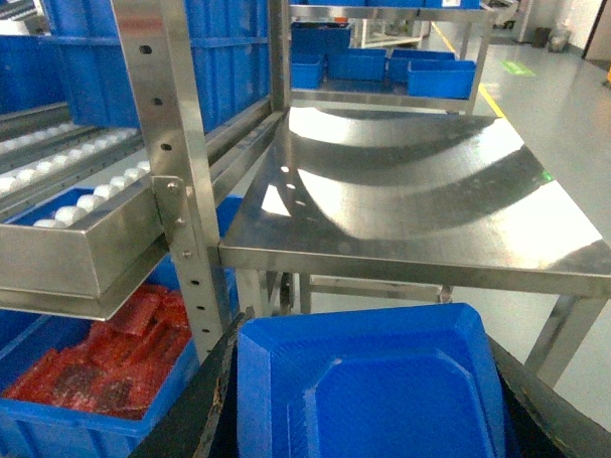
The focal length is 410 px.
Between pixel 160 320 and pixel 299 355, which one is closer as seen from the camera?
pixel 299 355

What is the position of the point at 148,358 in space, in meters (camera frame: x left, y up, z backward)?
(0.338, -0.280, -0.873)

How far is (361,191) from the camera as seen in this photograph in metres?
0.706

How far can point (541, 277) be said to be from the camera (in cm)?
52.0

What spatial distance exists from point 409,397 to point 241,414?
32 millimetres

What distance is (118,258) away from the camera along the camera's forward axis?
0.414 metres

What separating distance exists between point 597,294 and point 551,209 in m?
0.172

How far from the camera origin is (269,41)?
38.97 inches

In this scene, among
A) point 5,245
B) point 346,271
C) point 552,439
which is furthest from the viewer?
point 346,271

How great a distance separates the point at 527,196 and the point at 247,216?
474 mm

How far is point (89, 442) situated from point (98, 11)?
75.9 centimetres

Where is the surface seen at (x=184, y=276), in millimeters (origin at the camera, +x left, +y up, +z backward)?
(164, -65, -553)

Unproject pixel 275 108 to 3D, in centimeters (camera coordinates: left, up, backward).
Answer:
(7.9, 31.6, -106.9)

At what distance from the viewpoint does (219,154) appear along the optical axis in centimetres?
70.9

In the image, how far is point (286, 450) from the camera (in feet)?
0.201

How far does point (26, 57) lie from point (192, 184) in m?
0.712

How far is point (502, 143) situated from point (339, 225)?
514 millimetres

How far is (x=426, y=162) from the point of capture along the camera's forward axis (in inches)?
31.90

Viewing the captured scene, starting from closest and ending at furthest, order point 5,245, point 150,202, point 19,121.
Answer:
point 5,245, point 150,202, point 19,121

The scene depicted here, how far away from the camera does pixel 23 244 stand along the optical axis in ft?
1.221

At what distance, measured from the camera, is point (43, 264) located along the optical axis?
379mm

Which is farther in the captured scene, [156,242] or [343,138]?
[343,138]
